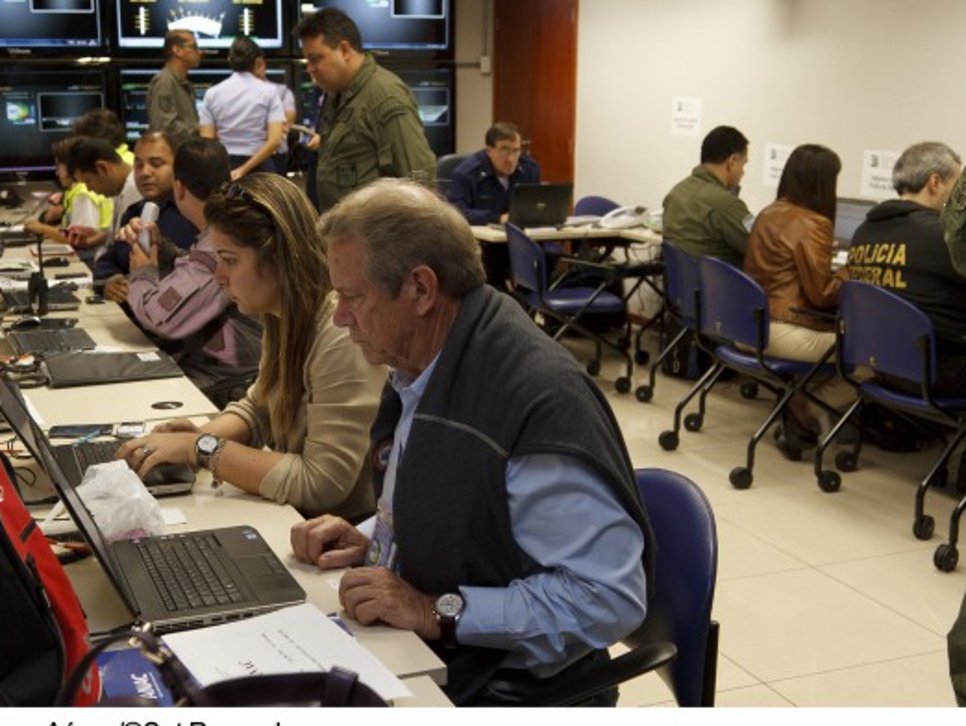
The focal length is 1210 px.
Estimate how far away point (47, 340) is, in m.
3.789
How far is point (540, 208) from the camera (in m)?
6.998
